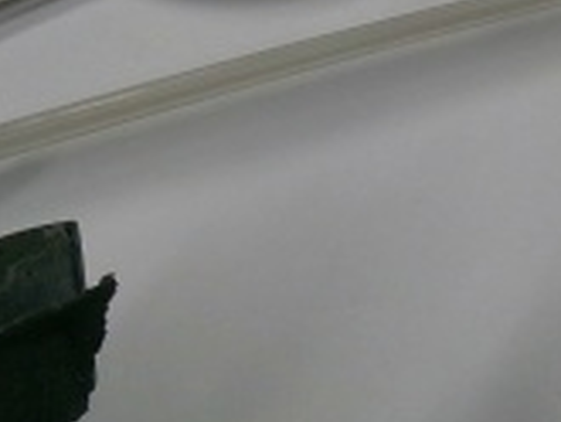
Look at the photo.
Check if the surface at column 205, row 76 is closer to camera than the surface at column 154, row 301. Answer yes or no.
no
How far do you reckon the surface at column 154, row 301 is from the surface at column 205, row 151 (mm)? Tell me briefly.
Somewhere around 51mm.
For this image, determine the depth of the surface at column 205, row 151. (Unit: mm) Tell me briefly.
Depth: 226mm.
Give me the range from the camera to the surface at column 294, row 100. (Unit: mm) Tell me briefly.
235mm from the camera.
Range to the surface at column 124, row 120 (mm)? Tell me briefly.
235mm or so.
